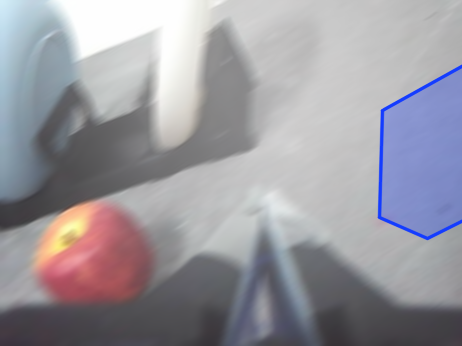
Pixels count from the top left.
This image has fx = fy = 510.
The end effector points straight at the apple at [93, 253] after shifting 10.6 centimeters left and 12.9 centimeters down.
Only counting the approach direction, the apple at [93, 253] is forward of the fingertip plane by 15.2 centimeters.
